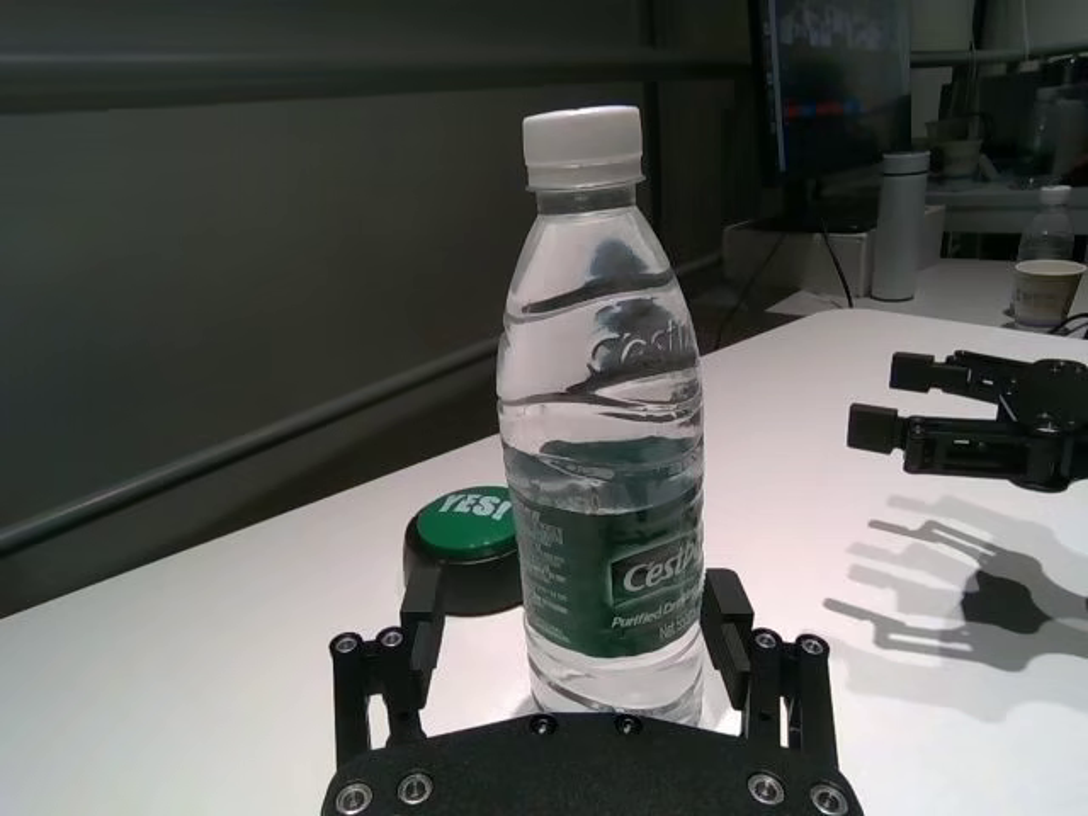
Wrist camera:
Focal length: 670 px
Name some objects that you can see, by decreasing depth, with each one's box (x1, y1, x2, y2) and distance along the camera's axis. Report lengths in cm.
1. clear plastic water bottle: [1017, 87, 1059, 189], 119.6 cm
2. black computer monitor: [750, 0, 911, 216], 101.9 cm
3. white thermos bottle: [872, 151, 930, 301], 97.0 cm
4. clear plastic water bottle: [1017, 185, 1074, 262], 85.4 cm
5. paper cup: [1013, 260, 1086, 330], 81.9 cm
6. green button: [416, 486, 515, 561], 35.2 cm
7. clear plastic water bottle: [498, 107, 704, 722], 18.8 cm

